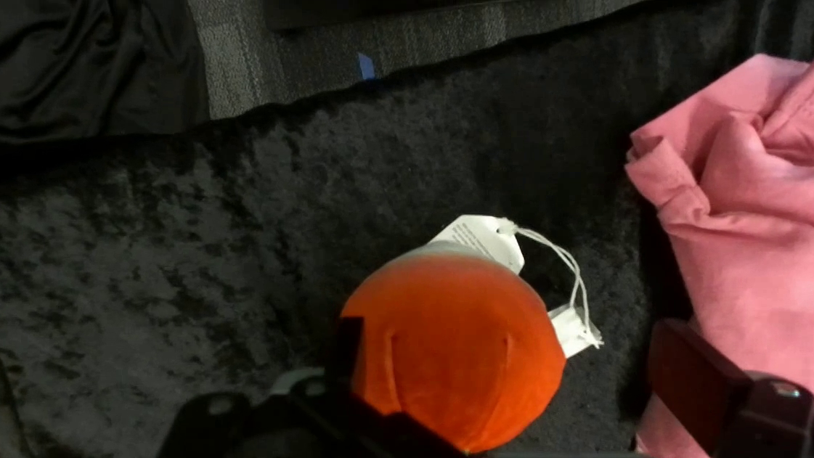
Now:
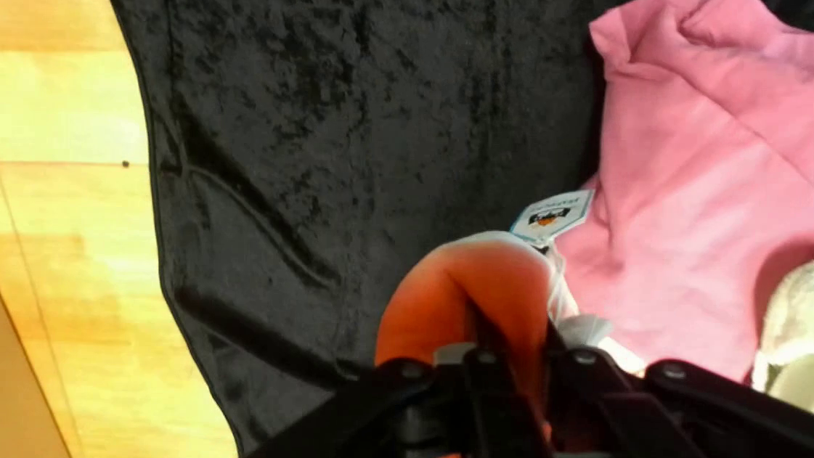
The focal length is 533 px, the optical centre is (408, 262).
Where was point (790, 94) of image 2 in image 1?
out of view
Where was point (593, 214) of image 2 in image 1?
hidden
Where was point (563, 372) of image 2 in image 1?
on the gripper
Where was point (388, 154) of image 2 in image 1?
hidden
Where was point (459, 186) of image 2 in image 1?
hidden
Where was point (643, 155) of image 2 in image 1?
[797, 355]
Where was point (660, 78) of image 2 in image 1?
[781, 237]
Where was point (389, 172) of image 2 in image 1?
hidden
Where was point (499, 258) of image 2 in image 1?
moved
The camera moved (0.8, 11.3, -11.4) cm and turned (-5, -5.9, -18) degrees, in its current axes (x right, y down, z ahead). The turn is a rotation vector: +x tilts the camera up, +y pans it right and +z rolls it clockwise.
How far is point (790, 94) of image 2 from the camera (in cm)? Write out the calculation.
Match in image 1: out of view, so can't triangulate
Estimated depth ≈ 24.8 cm
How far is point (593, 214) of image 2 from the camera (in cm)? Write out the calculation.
Match in image 1: hidden, so can't triangulate
Estimated depth ≈ 30.2 cm
